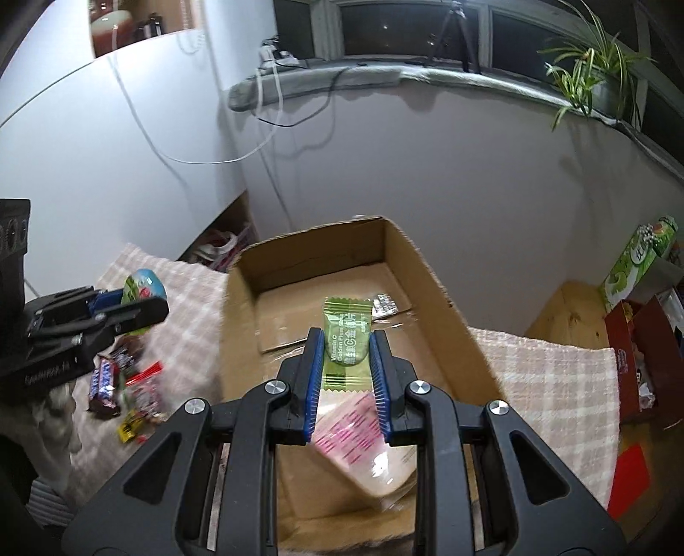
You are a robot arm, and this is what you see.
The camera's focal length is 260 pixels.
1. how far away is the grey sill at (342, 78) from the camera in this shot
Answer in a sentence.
It's about 42.1 cm away.
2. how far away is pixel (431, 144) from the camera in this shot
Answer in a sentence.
It's about 46.7 cm away.
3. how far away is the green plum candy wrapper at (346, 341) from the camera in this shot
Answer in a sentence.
It's about 12.1 cm away.
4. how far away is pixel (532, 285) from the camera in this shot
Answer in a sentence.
It's about 59.7 cm away.
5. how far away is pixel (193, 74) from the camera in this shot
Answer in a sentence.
It's about 41.5 cm away.
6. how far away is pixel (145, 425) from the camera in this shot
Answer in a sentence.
It's about 17.7 cm away.
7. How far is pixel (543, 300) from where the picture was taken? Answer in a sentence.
It's about 61.1 cm away.
